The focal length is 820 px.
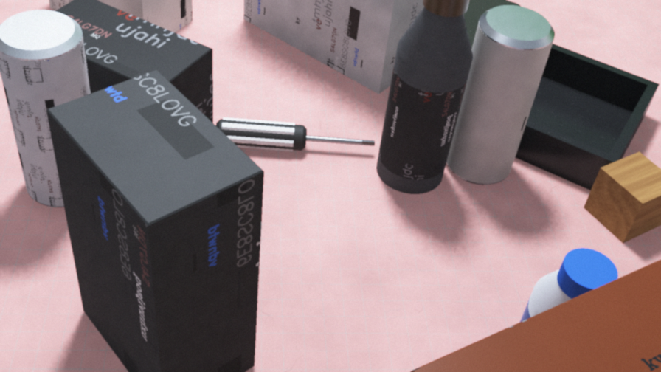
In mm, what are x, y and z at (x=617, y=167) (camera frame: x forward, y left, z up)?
(609, -213, 14)

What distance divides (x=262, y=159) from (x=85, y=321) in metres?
0.19

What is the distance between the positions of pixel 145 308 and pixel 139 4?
0.37m

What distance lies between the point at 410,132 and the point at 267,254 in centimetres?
13.4

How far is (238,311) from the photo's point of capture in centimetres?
45.3

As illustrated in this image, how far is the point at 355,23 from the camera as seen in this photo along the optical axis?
692 millimetres

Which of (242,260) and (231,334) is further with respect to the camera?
(231,334)

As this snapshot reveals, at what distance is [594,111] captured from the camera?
72.4cm

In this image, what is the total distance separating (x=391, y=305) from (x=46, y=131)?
25.3 centimetres

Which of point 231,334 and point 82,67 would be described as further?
point 82,67

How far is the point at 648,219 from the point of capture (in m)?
0.61

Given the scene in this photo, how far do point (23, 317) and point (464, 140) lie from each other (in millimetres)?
333

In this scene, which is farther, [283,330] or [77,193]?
[283,330]

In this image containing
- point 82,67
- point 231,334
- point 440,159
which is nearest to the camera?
point 231,334

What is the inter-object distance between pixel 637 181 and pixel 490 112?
4.72 inches

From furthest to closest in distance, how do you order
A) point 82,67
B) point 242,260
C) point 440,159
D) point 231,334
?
point 440,159, point 82,67, point 231,334, point 242,260

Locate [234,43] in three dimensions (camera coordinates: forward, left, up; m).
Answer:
(0.754, 0.088, 0.131)

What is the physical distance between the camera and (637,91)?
0.71 meters

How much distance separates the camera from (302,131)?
640mm

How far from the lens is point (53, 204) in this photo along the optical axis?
1.894ft

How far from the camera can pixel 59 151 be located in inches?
16.59

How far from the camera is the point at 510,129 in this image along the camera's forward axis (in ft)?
1.98

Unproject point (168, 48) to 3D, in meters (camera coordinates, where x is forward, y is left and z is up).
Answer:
(0.613, 0.121, 0.103)
